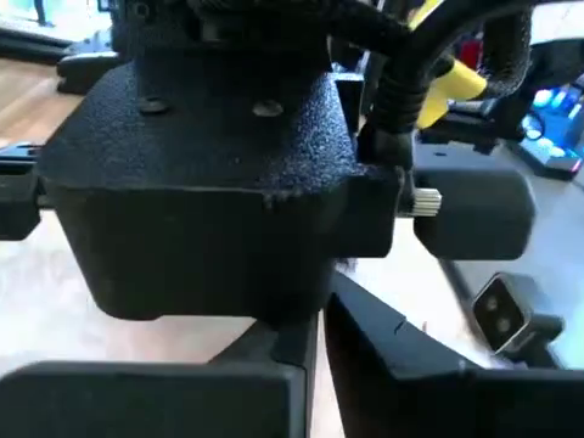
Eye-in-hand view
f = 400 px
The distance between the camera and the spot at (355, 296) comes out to 8.6 cm.
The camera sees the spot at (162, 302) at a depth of 8.0 cm.
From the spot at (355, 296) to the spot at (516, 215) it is 6.4 cm.
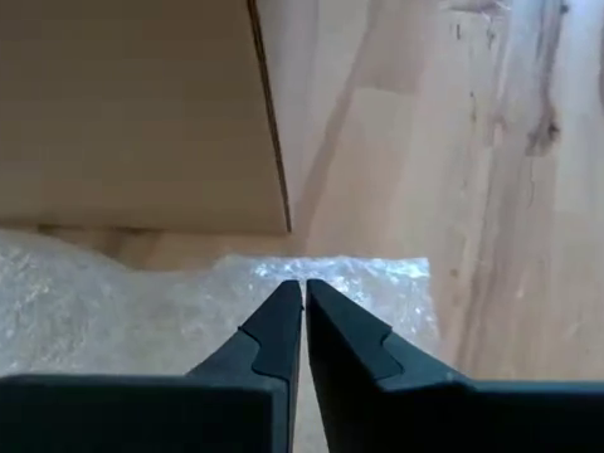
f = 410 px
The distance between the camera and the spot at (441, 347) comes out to 21.6 cm.
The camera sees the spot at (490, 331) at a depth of 21.8 cm.
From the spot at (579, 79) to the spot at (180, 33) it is 27.6 cm.
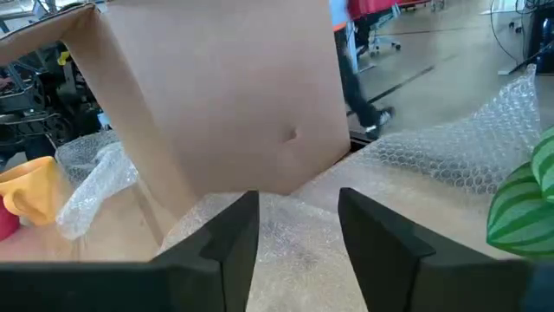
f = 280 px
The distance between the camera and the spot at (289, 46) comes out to 32.5 cm.
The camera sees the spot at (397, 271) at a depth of 6.6 cm.
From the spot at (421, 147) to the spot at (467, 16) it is 541.0 cm.
